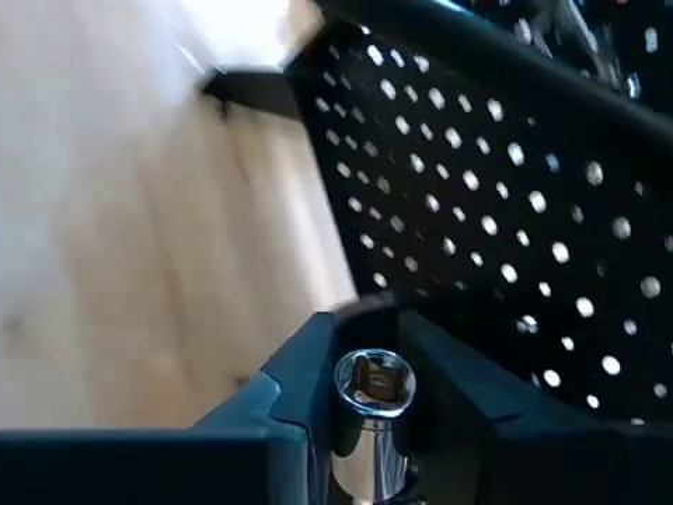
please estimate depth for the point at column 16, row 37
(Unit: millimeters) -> 207 millimeters.
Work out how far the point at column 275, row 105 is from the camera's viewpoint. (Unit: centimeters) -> 31.6 centimeters.
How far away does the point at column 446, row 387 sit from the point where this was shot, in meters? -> 0.072 meters.
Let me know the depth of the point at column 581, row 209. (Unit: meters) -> 0.198 meters.
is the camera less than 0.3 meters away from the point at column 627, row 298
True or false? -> True.
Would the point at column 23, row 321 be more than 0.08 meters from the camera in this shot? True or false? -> True.
